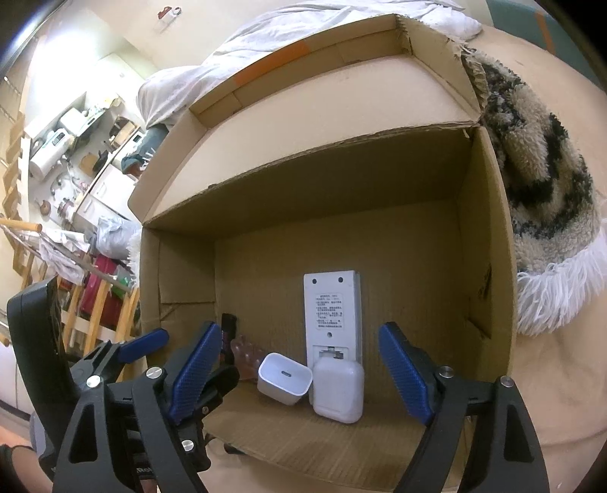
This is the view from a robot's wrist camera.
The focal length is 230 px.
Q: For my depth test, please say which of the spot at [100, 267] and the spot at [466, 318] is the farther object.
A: spot at [100, 267]
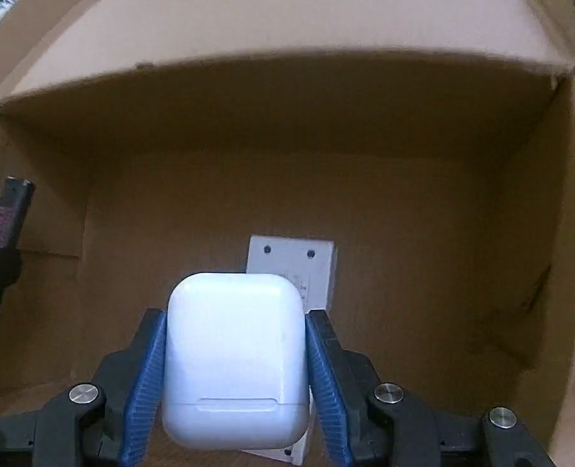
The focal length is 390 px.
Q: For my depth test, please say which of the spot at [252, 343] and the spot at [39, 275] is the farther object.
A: spot at [39, 275]
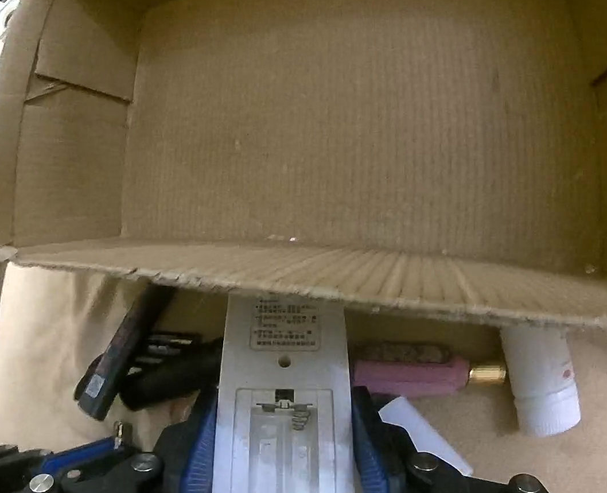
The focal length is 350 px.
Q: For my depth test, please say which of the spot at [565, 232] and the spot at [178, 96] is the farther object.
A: spot at [178, 96]
